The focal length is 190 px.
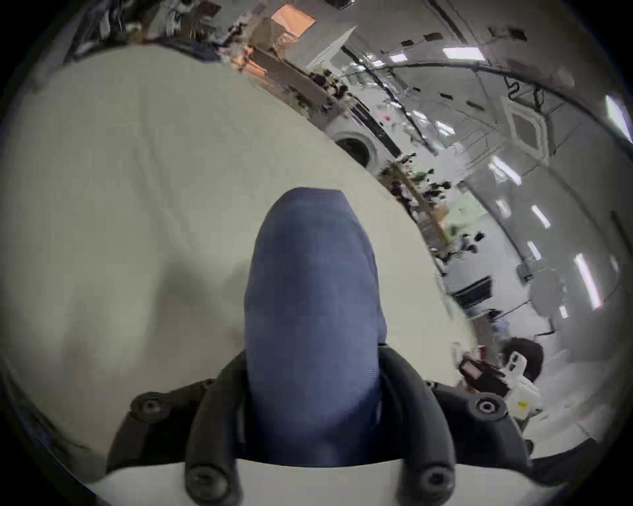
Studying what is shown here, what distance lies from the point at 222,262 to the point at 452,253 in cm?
476.0

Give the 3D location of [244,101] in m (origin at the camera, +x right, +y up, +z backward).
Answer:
(-0.206, 0.433, -0.392)

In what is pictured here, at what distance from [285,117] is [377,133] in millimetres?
960

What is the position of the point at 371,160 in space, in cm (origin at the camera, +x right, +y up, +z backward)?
(44.9, 77.4, -139.3)

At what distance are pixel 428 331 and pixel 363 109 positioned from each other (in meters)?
1.40

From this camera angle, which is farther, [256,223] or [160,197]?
[256,223]

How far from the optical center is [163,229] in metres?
0.13

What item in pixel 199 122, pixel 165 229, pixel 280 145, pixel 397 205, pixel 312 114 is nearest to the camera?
pixel 165 229

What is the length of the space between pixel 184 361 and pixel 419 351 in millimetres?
467

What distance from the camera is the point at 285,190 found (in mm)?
307

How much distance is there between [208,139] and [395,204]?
1.05m

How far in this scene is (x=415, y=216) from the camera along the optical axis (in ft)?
14.08

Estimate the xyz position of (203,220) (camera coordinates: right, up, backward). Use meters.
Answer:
(-0.118, 0.034, -0.171)

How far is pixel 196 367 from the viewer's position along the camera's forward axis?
107 mm

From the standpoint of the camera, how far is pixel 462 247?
3.36 metres

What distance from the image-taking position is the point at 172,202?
0.15 m

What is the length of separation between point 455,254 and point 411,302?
424.3 cm

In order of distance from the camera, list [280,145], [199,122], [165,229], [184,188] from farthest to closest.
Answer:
[280,145] → [199,122] → [184,188] → [165,229]

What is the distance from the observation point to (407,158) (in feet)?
18.37

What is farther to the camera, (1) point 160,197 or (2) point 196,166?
(2) point 196,166

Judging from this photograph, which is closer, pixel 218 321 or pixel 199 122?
pixel 218 321

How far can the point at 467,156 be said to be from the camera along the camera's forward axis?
461.2cm

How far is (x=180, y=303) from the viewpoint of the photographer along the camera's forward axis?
4.82 inches
